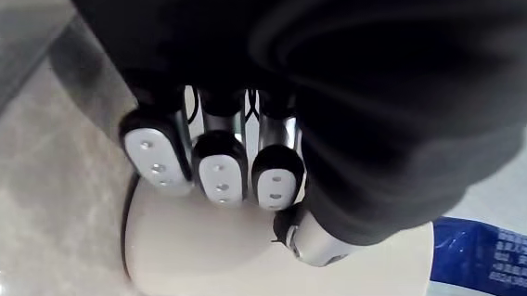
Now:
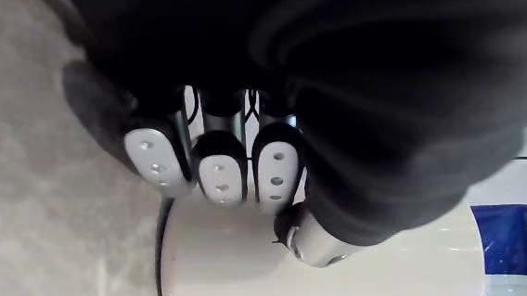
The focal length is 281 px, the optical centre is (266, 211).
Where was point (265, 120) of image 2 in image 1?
on the gripper
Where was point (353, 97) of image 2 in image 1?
on the gripper
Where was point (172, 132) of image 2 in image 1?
on the gripper
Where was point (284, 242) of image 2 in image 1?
on the gripper
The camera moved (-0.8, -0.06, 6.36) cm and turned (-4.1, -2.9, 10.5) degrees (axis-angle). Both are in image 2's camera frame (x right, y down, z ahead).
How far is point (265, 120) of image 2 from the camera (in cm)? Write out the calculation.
Match in image 1: it moves with the camera, so can't triangulate
Depth ≈ 9.6 cm
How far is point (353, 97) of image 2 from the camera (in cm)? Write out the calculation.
Match in image 1: it moves with the camera, so can't triangulate
Depth ≈ 5.5 cm
